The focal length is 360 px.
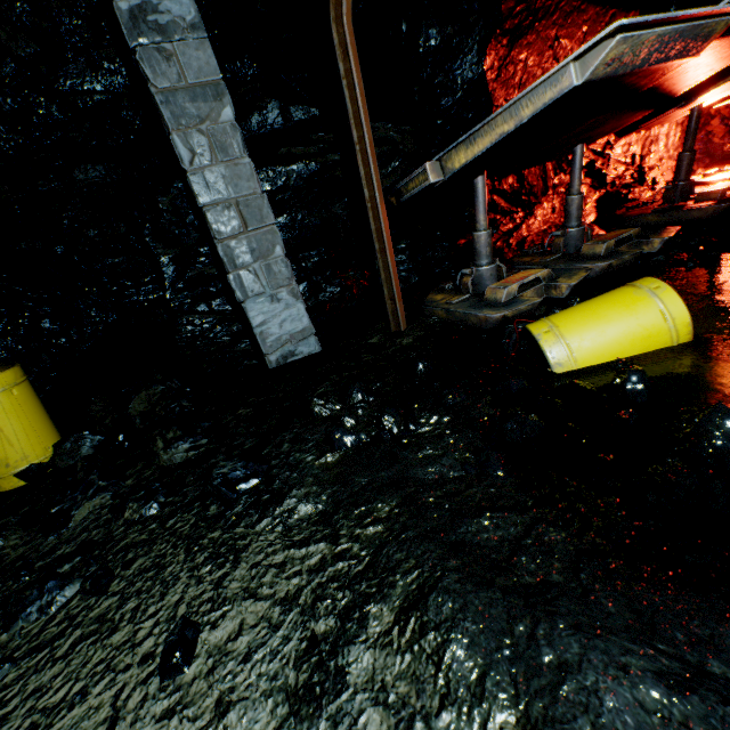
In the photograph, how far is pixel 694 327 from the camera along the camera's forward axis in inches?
134

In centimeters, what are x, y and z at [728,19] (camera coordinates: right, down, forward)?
(278, -264, 279)

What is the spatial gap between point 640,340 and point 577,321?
523mm

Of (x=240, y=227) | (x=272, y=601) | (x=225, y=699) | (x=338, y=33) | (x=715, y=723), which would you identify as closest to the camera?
(x=715, y=723)

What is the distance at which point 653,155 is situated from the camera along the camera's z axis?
9062 mm

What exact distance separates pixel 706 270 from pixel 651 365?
8.46 ft

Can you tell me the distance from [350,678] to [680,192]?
8.82 m

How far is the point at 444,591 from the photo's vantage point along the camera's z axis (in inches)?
61.0

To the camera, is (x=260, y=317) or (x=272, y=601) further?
(x=260, y=317)

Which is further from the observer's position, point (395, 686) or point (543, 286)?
point (543, 286)

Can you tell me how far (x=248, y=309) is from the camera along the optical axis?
15.9 ft

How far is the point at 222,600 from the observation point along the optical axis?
6.18 ft

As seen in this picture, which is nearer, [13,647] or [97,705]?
[97,705]

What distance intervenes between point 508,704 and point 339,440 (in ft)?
6.44

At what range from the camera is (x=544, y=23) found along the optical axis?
5.23m

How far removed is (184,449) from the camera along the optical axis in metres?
3.41

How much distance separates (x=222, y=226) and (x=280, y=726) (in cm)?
462

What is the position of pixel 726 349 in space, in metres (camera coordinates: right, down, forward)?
(2.93, -0.13, 2.97)

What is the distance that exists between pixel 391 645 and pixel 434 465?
4.05ft

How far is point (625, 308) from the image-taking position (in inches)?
130

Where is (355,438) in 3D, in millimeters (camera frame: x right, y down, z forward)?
(-79, 597, 2963)

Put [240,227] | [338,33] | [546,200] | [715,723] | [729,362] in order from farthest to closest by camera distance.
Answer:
[546,200] > [240,227] > [338,33] > [729,362] > [715,723]

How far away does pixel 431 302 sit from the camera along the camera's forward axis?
5.38 meters
